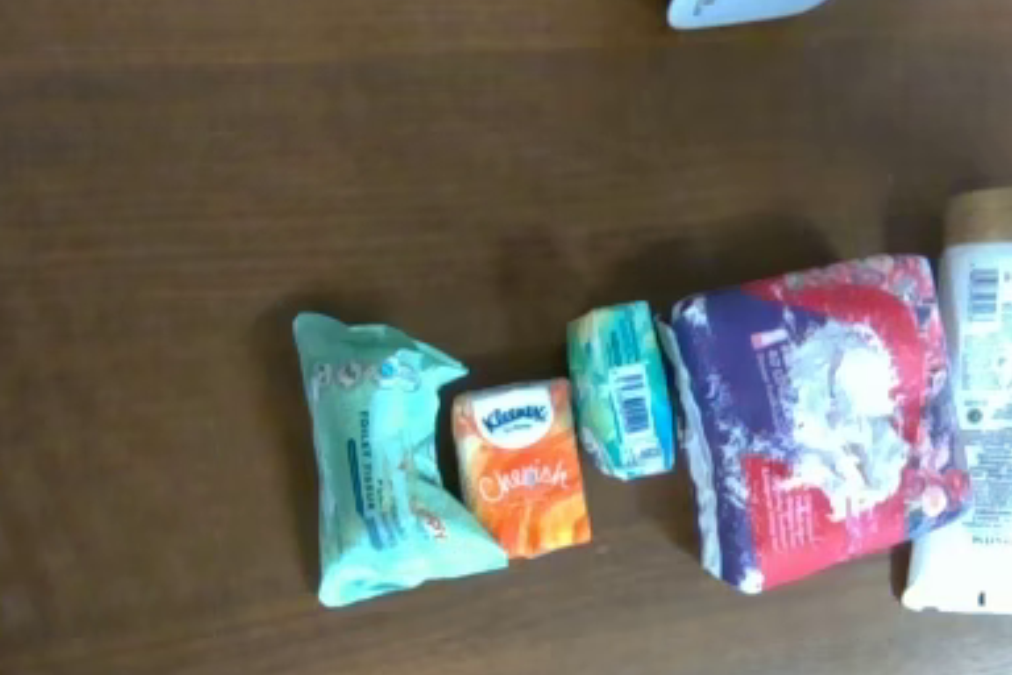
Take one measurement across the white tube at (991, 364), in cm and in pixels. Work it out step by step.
Physical size ~ 20.9 cm
Endpoints: (980, 610), (1000, 191)
Apparent size = sqrt((1000 - 980)**2 + (610 - 191)**2) = 419 px
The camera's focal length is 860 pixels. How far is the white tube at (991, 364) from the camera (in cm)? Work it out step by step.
Distance from the camera = focal length * physical size / apparent size = 860 * 20.9 / 419 = 42.9 cm
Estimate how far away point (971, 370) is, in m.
0.420
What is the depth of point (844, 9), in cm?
43.7
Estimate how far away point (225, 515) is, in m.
0.381
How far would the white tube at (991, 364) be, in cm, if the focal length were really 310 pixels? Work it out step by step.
Distance from the camera = focal length * physical size / apparent size = 310 * 20.9 / 419 = 15.5 cm
